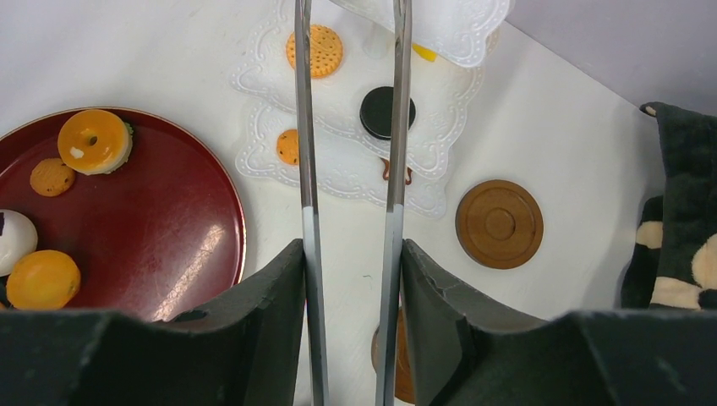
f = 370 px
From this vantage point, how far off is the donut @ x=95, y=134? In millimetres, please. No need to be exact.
381
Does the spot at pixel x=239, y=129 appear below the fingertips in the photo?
no
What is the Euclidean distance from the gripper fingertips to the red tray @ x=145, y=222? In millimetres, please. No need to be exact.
344
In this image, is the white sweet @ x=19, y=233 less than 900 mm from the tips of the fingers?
yes
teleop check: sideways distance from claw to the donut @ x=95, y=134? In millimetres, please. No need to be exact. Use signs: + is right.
-273
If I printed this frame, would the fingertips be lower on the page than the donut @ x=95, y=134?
yes
